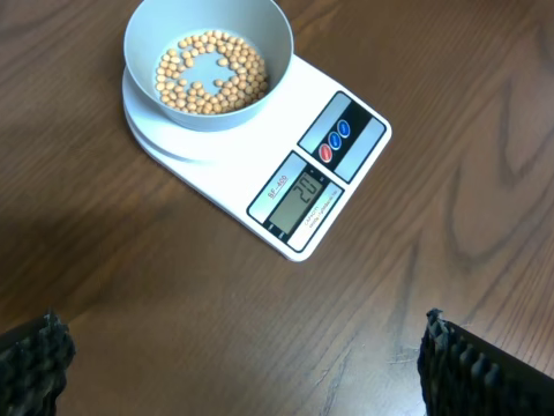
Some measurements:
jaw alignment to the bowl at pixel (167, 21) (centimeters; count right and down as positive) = -6, -7
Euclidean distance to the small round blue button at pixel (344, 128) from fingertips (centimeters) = 26
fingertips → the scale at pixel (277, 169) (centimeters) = 22
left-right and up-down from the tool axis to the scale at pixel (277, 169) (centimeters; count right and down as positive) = 2, 4
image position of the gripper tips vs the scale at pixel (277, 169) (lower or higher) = lower
